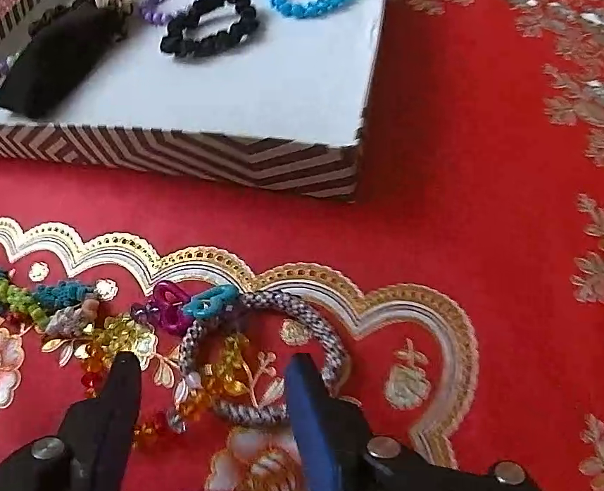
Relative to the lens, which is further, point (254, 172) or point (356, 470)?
point (254, 172)

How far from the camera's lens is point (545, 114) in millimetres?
213

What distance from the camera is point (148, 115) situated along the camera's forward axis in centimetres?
23.7

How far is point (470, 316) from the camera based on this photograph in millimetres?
165

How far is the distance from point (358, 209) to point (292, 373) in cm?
9.7

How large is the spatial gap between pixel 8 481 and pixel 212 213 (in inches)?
6.08

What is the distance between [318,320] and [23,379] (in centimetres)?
13.8

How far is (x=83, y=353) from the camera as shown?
169mm

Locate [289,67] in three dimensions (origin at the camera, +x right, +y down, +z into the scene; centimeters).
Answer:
(-0.4, -10.5, 24.3)

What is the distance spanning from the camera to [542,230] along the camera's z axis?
0.589ft

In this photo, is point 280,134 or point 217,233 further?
point 280,134

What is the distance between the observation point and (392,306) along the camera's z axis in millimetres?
170

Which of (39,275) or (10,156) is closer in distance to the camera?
(39,275)

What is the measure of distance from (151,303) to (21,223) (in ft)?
0.357

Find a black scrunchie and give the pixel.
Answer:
[211, 23]

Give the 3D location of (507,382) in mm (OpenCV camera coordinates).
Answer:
(83, 51, 150)

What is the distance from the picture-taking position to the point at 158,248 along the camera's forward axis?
192mm

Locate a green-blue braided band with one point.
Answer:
(24, 294)

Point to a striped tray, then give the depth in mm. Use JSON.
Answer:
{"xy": [171, 153], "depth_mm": 188}

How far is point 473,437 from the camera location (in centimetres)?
14.2

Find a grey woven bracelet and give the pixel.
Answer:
(257, 361)
